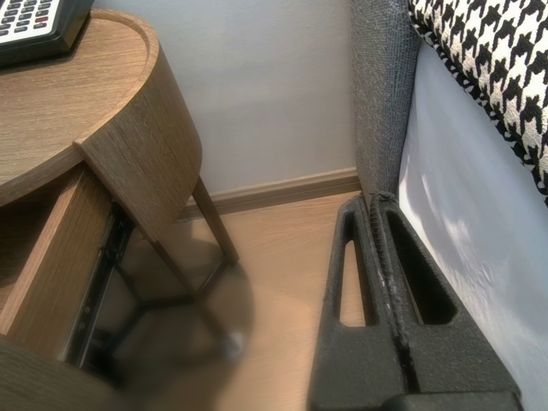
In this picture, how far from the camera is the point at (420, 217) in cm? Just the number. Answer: 44.7
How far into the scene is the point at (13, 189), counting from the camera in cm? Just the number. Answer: 33.1
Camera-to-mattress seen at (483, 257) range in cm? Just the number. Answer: 29.8
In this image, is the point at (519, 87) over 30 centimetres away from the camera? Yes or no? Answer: no
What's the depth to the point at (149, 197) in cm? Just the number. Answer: 42.0
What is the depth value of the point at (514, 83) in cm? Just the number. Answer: 16.2
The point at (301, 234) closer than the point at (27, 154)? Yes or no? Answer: no
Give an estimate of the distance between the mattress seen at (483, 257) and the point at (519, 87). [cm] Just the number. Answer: 18.2
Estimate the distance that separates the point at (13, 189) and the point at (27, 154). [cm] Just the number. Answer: 3.6
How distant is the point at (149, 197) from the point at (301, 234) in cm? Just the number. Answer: 65.7
